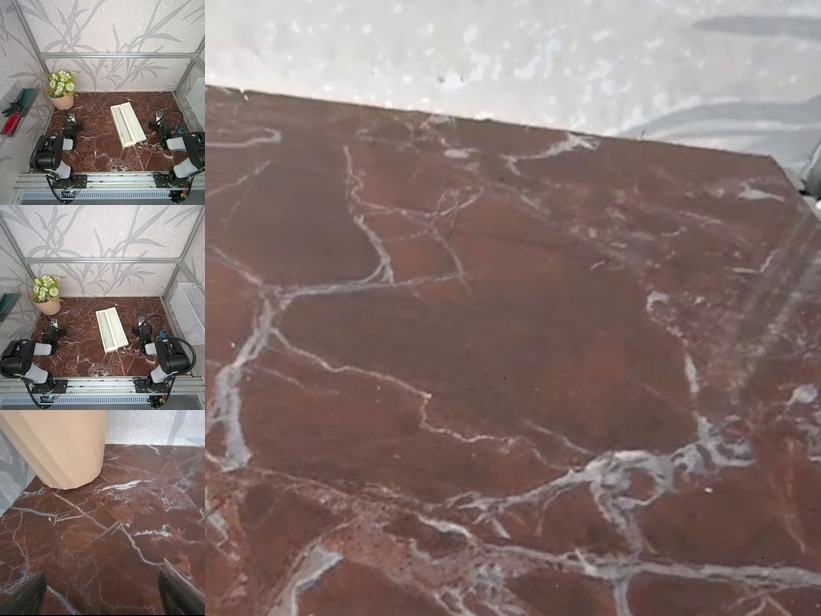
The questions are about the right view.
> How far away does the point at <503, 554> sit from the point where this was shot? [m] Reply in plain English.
0.227 meters or so.
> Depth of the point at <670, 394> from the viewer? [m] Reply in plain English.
0.306 meters or so.
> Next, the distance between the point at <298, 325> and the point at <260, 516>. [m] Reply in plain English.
I get 0.082 meters.
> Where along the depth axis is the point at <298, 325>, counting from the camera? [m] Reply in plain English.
Close to 0.276 meters.
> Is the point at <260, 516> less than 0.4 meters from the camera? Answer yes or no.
yes
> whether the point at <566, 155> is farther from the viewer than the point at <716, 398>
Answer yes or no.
yes
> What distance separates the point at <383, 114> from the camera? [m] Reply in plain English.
0.414 meters or so.
